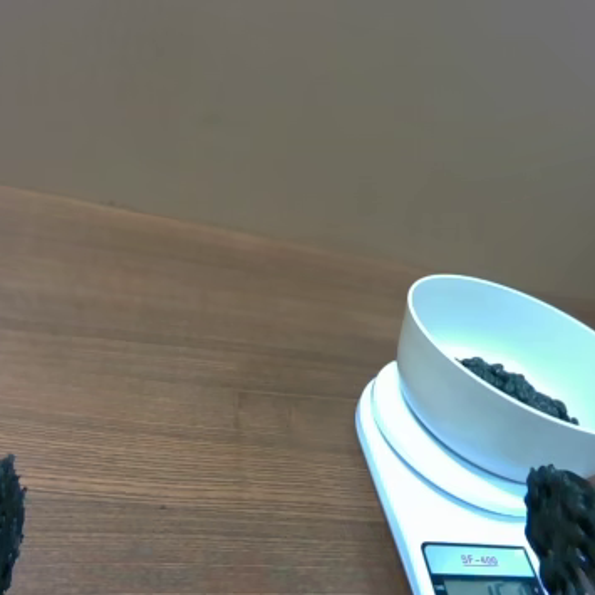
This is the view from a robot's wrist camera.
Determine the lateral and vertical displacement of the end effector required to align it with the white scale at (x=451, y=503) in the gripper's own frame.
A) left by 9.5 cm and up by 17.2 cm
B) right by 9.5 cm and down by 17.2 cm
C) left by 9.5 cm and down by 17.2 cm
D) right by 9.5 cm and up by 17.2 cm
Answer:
B
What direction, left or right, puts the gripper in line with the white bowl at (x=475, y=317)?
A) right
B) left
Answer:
A
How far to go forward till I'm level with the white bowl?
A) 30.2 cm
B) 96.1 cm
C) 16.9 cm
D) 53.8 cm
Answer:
A
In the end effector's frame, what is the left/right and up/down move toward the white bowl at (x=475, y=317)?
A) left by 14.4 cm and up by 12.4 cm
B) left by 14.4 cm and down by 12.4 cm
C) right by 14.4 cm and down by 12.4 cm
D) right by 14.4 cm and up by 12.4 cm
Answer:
C
